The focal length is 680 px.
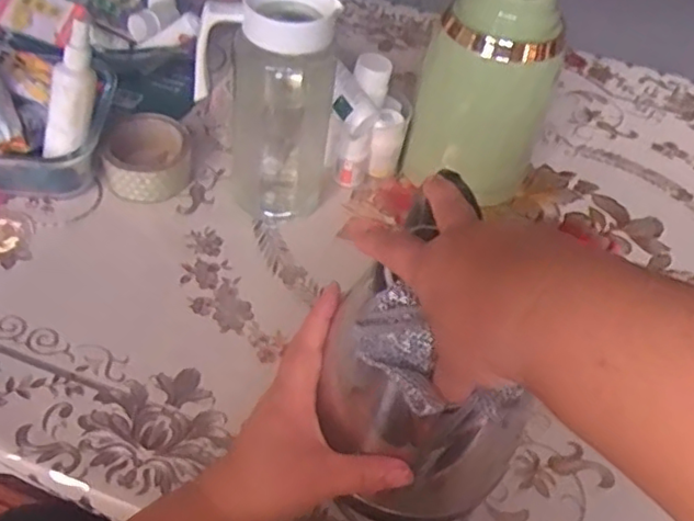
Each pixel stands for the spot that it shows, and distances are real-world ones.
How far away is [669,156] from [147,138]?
0.585 metres

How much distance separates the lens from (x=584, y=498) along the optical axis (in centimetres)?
50.4

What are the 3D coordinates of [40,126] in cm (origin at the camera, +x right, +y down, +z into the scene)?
(-27.9, -12.2, 61.0)

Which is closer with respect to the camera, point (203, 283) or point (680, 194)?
point (203, 283)

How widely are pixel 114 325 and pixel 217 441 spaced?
5.21 inches

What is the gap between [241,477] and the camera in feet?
1.341

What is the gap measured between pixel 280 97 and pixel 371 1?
0.442m

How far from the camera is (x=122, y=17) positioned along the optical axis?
0.714m

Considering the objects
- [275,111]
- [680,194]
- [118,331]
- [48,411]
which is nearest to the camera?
[48,411]

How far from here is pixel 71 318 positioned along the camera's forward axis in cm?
54.2

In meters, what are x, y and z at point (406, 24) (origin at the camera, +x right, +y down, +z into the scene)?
(0.079, -0.318, 0.934)

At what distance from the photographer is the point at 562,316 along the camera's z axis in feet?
0.805

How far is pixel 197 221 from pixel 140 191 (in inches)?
2.35

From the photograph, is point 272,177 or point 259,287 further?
point 272,177

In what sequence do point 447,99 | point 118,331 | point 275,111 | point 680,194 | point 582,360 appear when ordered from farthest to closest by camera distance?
point 680,194
point 447,99
point 275,111
point 118,331
point 582,360

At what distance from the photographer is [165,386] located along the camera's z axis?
20.41 inches

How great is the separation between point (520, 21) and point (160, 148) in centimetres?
36.0

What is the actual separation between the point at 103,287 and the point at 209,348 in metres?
0.106

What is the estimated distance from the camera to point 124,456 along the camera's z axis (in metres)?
0.474

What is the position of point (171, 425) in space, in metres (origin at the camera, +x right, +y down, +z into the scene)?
(-0.130, 0.122, 0.496)

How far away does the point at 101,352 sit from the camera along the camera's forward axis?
0.526 m

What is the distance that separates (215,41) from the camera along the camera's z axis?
75.0cm
